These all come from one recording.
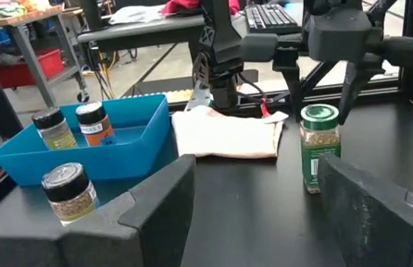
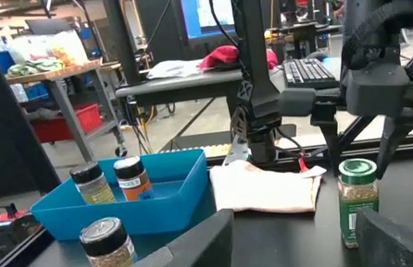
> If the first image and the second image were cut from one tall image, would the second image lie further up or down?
up
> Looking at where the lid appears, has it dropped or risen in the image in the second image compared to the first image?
dropped
